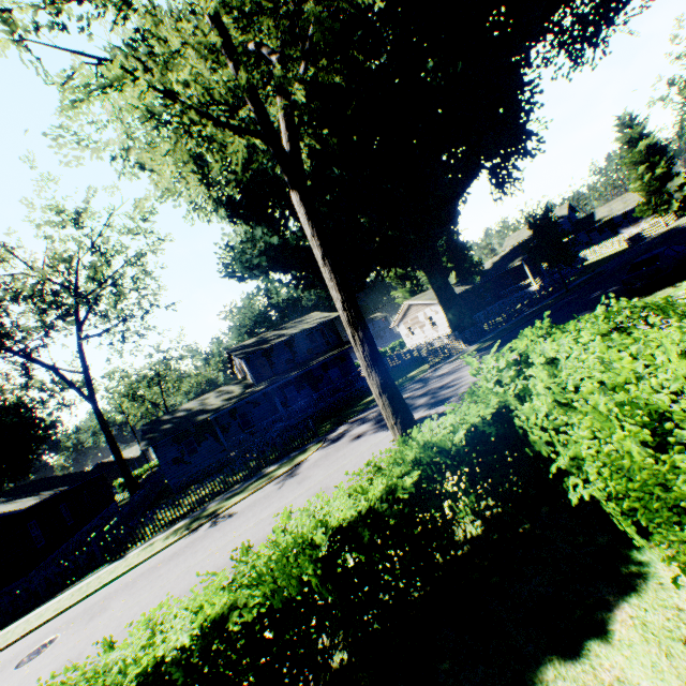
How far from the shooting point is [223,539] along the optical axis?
1262cm

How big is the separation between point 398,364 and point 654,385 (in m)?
34.4

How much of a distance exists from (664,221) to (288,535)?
5986 cm

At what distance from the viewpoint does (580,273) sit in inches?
1586

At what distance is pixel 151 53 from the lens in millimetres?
5715

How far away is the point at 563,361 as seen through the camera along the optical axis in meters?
4.52

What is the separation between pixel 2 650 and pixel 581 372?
2087 cm

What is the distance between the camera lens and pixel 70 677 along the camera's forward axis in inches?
143

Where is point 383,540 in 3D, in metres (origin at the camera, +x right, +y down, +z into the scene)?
(0.57, 2.78, 4.83)

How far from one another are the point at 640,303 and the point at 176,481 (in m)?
32.8

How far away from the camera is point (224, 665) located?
3.87 m

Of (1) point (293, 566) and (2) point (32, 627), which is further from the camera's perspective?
(2) point (32, 627)

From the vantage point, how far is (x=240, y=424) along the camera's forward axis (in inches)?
1245

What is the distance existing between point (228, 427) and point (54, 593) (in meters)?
15.9

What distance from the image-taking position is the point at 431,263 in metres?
29.9

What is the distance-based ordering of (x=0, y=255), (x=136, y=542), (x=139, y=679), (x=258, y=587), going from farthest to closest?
(x=0, y=255) → (x=136, y=542) → (x=258, y=587) → (x=139, y=679)

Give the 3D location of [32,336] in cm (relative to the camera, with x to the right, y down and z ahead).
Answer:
(-3152, -71, 3484)

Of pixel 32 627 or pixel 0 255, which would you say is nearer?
pixel 32 627

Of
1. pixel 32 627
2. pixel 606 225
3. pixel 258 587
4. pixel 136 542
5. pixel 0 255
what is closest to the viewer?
pixel 258 587

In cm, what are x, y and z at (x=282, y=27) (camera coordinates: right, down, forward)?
(-245, -1277, 1388)

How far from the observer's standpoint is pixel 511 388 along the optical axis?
5500mm

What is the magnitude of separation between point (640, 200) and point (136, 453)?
322ft

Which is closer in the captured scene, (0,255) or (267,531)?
(267,531)
